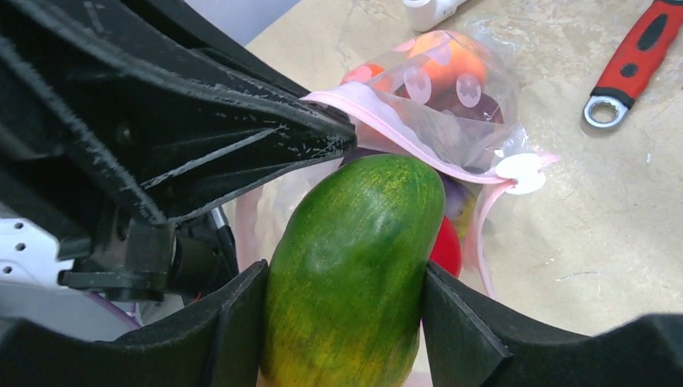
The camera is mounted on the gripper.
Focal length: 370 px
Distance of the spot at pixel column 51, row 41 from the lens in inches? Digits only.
3.3
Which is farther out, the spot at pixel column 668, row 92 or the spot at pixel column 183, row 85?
spot at pixel column 668, row 92
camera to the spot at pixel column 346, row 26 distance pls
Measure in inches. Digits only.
18.3
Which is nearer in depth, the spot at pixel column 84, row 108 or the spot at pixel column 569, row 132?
spot at pixel column 84, row 108
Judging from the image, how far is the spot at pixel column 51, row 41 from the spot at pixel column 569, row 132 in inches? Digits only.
14.6
